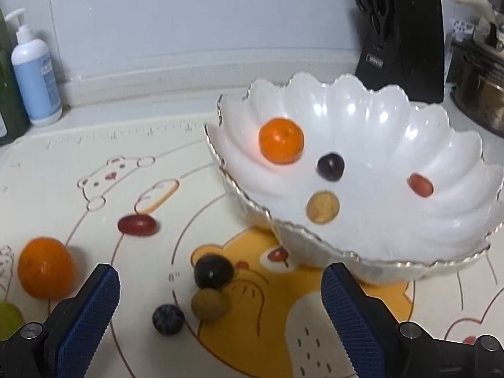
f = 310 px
Query: Work out which of the dark plum and the black knife block is closer to the camera.
Result: The dark plum
Query: Which lies at the greater depth: the white bowl or the brownish ball?
Result: The white bowl
Query: Would the brownish ball make it through a 1.1 centimetres-wide passage? Answer yes or no.
Result: No
Query: From the camera, how far is the small red fruit at (420, 185)? No need to be exact. Don't use digits.
Result: Twenty-seven centimetres
Query: which one closer to camera, the tan round fruit at (322, 207) or the dark blue berry?
Result: The dark blue berry
Query: Depth estimate for the dark grape, please. No need to be exact. Don't use digits.
Result: Twenty-eight centimetres
